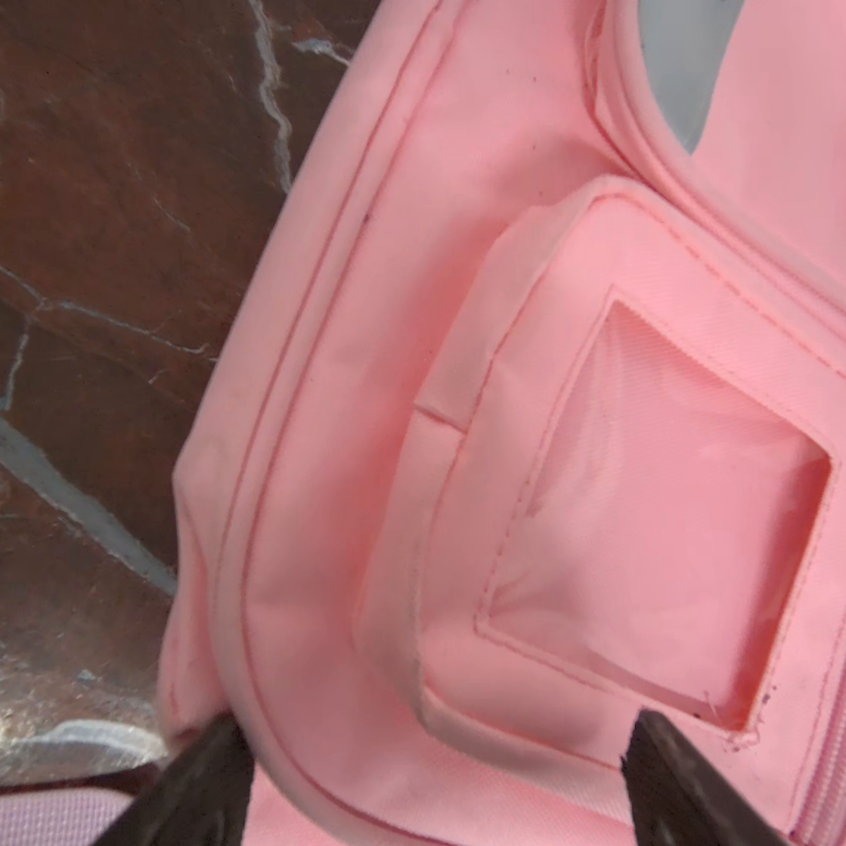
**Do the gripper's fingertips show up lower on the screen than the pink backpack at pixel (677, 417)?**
yes

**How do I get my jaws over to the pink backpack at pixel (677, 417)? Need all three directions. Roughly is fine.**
53 mm right, 43 mm up and 41 mm forward

